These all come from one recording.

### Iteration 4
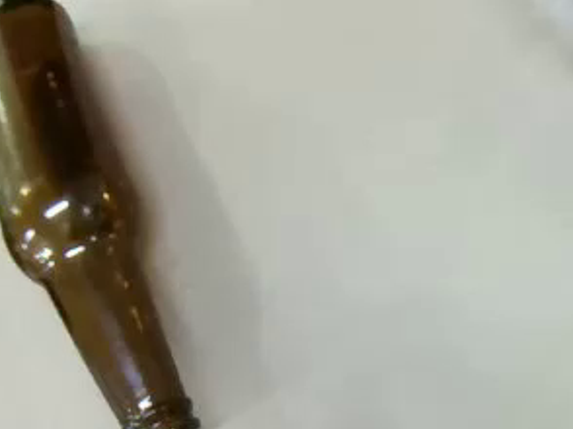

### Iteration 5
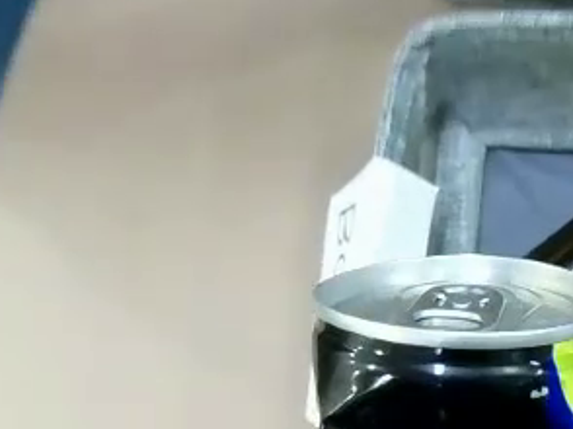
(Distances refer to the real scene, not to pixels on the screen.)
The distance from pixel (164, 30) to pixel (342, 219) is 9 inches.
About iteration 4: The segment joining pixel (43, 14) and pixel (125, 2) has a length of 2 inches.
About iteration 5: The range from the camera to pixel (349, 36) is 18 inches.
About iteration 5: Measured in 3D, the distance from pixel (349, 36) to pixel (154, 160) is 6 inches.
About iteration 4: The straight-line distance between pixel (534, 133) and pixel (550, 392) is 4 inches.
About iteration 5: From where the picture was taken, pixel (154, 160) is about 19 inches away.
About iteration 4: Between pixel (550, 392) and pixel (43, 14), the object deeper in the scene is pixel (43, 14).
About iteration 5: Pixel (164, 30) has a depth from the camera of 20 inches.
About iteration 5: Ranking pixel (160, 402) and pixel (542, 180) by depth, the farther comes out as pixel (160, 402).
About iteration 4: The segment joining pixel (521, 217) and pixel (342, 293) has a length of 3 inches.
